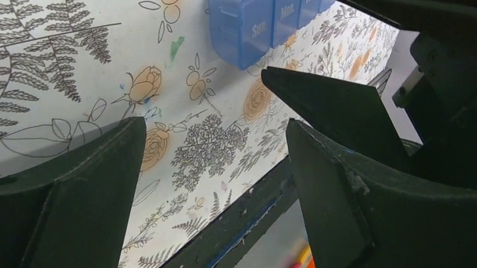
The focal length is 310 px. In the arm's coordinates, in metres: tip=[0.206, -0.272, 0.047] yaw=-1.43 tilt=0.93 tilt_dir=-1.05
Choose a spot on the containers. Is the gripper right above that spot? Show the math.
Containers: at (264, 22)
Going straight down, the gripper lands at: (172, 103)
Offset right in the picture ≈ 0.044 m
Offset up in the picture ≈ 0.038 m
Picture right, in the arm's axes = (cos(yaw), sin(yaw)) = (cos(-1.43), sin(-1.43)) = (0.140, -0.990)
Picture up, in the arm's axes = (-sin(yaw), cos(yaw)) = (0.990, 0.140)
Move = offset right × picture right + offset up × picture up = 0.044 × (0.140, -0.990) + 0.038 × (0.990, 0.140) = (0.044, -0.038) m
New position = tip + move = (0.206, -0.272) + (0.044, -0.038) = (0.250, -0.310) m
Length of the move = √(0.044² + (-0.038)²) = 0.058 m
Lined up (within 0.02 m)? 0.058 ≥ 0.02, so no
